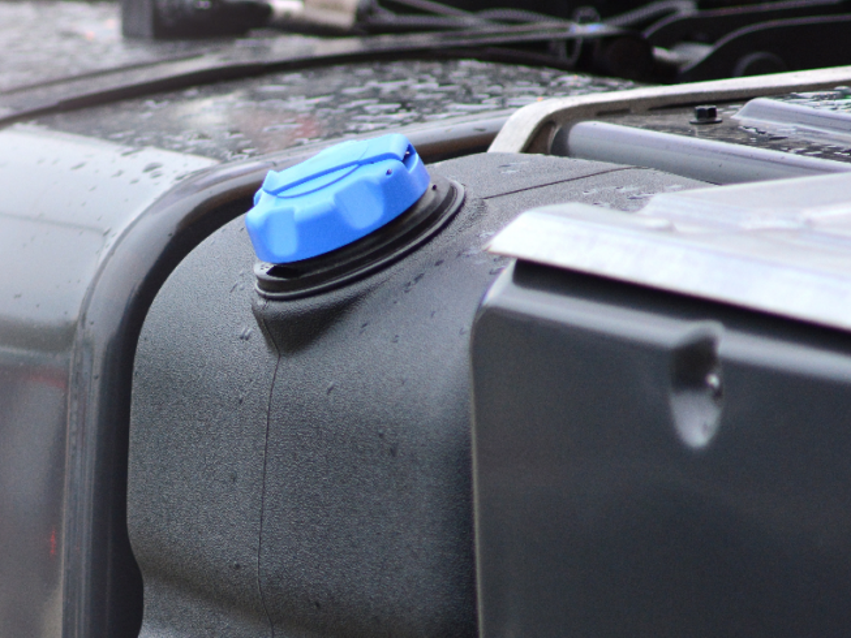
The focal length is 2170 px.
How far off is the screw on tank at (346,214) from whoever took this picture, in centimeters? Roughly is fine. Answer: Approximately 88 cm.
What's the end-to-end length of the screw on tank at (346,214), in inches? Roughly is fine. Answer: Approximately 3 in.
